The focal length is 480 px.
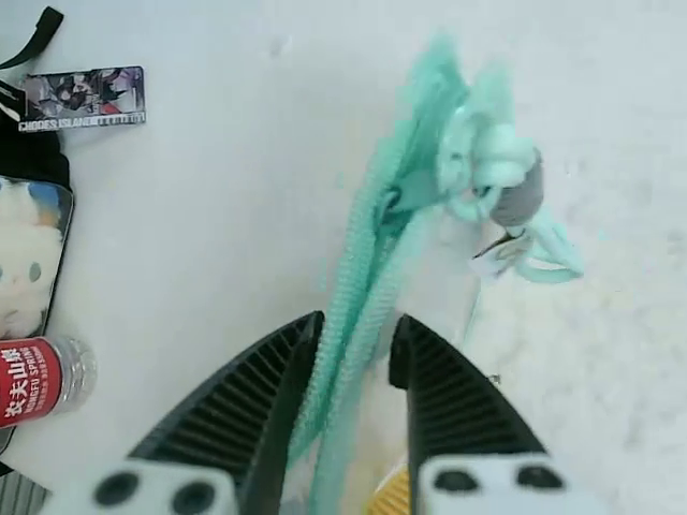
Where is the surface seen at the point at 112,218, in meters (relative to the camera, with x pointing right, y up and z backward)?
(-0.210, 0.034, -0.422)

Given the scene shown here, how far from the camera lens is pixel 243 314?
36.4cm

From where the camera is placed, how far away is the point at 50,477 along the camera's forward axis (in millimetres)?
417

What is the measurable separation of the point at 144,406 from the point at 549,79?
37.7cm

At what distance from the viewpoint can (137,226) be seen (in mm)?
410

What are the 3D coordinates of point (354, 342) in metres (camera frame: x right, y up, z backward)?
(0.000, -0.021, -0.119)

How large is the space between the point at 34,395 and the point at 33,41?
1.130 ft

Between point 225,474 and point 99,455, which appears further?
point 99,455

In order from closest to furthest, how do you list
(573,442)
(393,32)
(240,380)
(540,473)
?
(540,473) < (240,380) < (573,442) < (393,32)

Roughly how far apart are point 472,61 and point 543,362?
19.6cm

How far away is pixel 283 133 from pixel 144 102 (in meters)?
0.143

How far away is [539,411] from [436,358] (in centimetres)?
19.9

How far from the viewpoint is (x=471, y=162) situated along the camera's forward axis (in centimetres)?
12.3

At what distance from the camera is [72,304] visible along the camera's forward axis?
42.8 centimetres

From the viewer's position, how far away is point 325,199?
1.146 feet

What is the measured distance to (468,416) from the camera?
0.306ft

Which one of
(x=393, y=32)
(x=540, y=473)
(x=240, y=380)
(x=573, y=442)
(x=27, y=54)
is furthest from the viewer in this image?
(x=27, y=54)

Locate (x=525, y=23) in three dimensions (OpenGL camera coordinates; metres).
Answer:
(0.109, 0.149, -0.308)

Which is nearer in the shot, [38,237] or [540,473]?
[540,473]

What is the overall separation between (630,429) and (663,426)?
0.016 meters

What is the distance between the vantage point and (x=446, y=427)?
0.091m

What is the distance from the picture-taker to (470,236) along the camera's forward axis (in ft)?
1.008

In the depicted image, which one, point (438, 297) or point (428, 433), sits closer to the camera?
point (428, 433)
